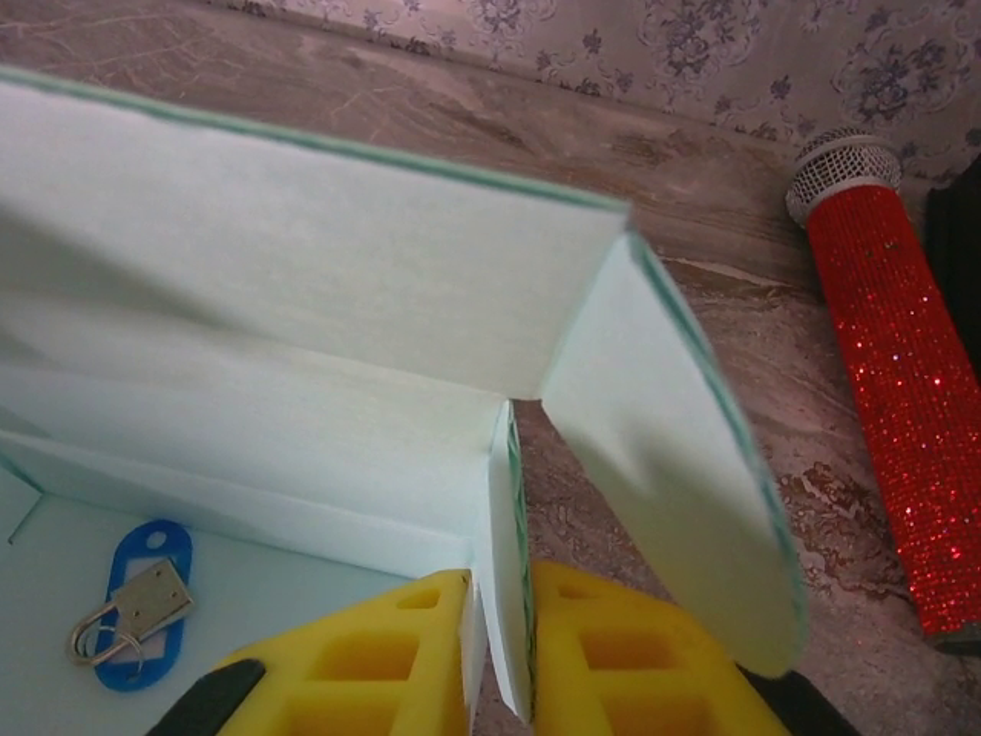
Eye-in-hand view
Q: Which direction, left or right, in the camera's frame, would you tell someone to slide the red glitter microphone at pixel [914, 384] so it sits level with the gripper side to side? Answer in JSON.
A: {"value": "left"}
Q: Which way, left or right, should a helper shove the red glitter microphone at pixel [914, 384], as seen by the camera, so the gap between it and the gripper shrinks? Answer in JSON.
A: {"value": "left"}
